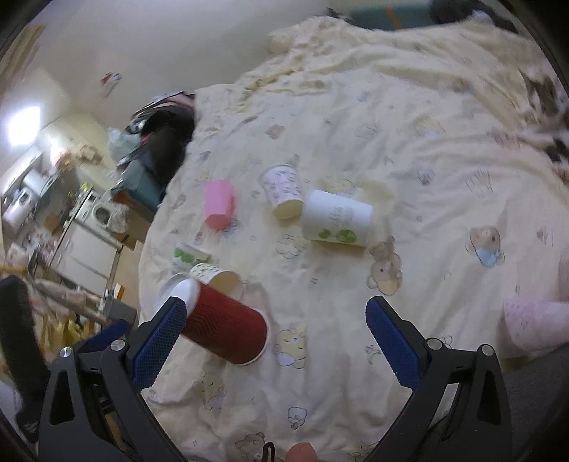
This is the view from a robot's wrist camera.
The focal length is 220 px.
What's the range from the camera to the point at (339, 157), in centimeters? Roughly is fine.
36 centimeters.
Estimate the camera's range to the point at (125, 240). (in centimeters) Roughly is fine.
106 centimeters.
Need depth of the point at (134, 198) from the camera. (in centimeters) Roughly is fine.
61 centimeters.
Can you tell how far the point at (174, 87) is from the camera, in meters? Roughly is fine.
1.25 meters.
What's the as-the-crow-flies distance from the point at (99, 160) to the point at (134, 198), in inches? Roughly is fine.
117 inches.
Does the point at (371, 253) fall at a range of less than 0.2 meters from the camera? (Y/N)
N.
